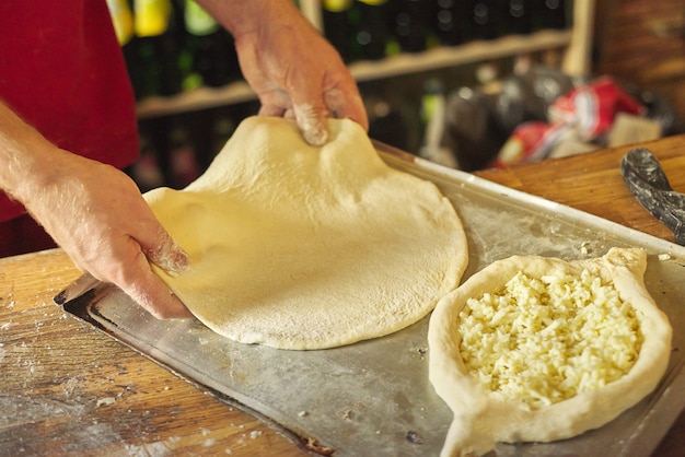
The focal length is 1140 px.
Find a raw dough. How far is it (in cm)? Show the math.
Position in the image: (310, 239)
Opposite edges: (163, 224), (467, 255)
Size in the image = √((467 - 163)² + (255 - 224)²) = 306 px
True size ≈ 27.8 cm
Distance from the camera = focal length · true size / size in the image = 1140 · 27.8 / 306 = 103.6 cm
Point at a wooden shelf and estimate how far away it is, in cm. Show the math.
Position in the image: (370, 70)
Opposite edges: (137, 109), (570, 34)
Size in the image = √((570 - 137)² + (109 - 34)²) = 439 px
True size ≈ 69.9 cm
Distance from the camera = focal length · true size / size in the image = 1140 · 69.9 / 439 = 181.5 cm
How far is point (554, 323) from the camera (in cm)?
90.0
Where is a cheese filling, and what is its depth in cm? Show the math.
Position in the image: (549, 338)
Opposite edges: (460, 344), (639, 329)
Size in the image = √((639 - 460)² + (344 - 329)²) = 180 px
True size ≈ 14.1 cm
Distance from the camera = focal length · true size / size in the image = 1140 · 14.1 / 180 = 89.3 cm
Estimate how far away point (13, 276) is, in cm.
105.4
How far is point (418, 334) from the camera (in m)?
0.951
